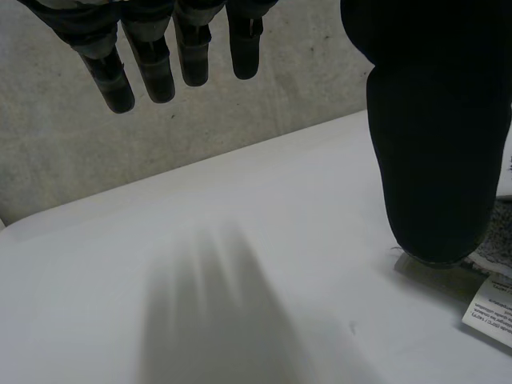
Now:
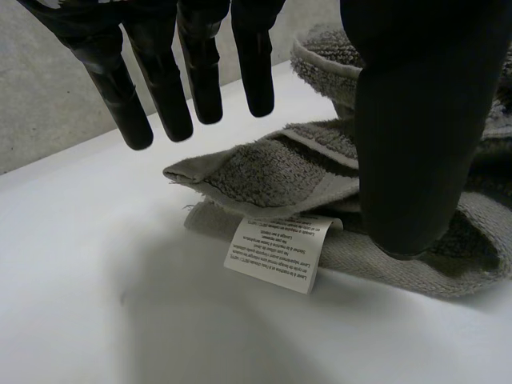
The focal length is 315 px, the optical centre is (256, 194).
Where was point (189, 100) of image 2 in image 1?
[338, 119]
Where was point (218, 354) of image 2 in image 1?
out of view
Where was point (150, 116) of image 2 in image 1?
[299, 131]
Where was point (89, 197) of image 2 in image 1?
[272, 208]
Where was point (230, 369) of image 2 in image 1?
out of view
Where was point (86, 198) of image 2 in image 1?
[270, 210]
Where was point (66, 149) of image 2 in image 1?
[226, 152]
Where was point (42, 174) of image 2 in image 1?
[215, 175]
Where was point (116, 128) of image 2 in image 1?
[268, 139]
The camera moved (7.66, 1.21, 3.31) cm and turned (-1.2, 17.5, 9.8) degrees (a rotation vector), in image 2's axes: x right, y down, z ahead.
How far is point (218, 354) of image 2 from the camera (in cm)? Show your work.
In image 1: out of view, so can't triangulate
Depth by eye ~ 11.4 cm
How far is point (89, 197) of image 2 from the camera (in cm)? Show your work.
In image 1: (272, 208)
Lens distortion: small
Corrected for the turn = (272, 208) rotated by (1.2, -17.5, -9.8) degrees = (176, 207)
Shift in x = 176 - 89 = 87 px
Pixels from centre = 176 - 256 = -80 px
Depth = (focal length * move right - pixels from centre * move ahead) / shift = (315 * 7.66 - (-80) * 3.31) / 87 = (2412.9 - (-264.8)) / 87 = 2677.7 / 87 = 30.8 cm
